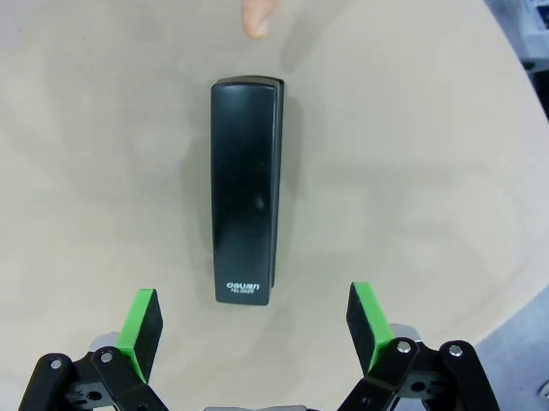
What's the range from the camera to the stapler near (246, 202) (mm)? It's roughly 154 mm from the lens.
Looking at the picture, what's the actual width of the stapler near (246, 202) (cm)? It measures about 2.9 cm.
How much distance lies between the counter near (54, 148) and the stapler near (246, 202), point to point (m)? My estimate is 0.141 m.
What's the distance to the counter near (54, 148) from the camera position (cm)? Around 20.7 cm.
